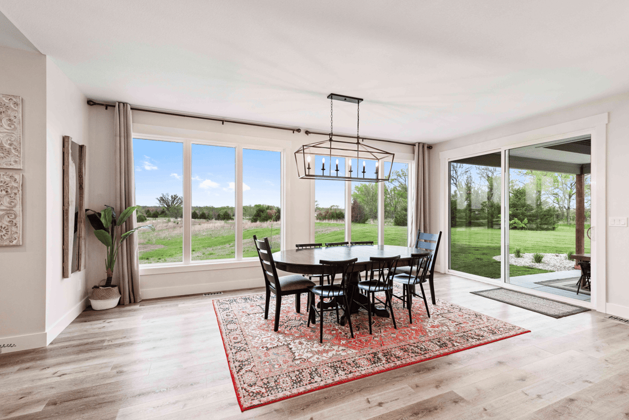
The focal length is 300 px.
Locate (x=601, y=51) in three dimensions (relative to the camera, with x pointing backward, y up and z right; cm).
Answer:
(-253, 133, 242)

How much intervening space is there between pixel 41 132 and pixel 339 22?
2.80 meters

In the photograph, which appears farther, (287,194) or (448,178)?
(448,178)

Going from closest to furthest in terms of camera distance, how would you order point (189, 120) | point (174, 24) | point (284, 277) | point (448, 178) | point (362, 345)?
point (174, 24), point (362, 345), point (284, 277), point (189, 120), point (448, 178)

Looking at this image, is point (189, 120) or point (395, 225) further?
point (395, 225)

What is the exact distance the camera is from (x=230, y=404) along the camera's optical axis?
1.92m

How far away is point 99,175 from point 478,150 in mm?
5835

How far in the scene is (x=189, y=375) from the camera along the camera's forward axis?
224cm

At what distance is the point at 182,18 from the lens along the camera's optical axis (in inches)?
84.9

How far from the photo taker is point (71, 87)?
3266 mm

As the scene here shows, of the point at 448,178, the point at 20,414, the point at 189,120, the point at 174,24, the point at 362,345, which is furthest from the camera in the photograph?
the point at 448,178

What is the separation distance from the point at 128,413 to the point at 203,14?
265 cm

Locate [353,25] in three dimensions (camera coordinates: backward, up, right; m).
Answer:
(-2.21, 1.36, 0.29)

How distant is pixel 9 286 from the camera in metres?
2.61

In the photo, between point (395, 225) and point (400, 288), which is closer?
point (400, 288)

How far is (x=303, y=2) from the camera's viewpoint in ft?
6.49

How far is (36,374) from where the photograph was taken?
2246mm

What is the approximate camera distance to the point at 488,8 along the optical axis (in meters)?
2.01

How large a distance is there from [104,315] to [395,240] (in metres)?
4.86

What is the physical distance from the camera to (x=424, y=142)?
6.07 m

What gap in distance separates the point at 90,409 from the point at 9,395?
67 centimetres

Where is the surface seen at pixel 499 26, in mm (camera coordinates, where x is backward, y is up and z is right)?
(-2203, 1351, 1355)

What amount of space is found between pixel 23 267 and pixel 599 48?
5.28m
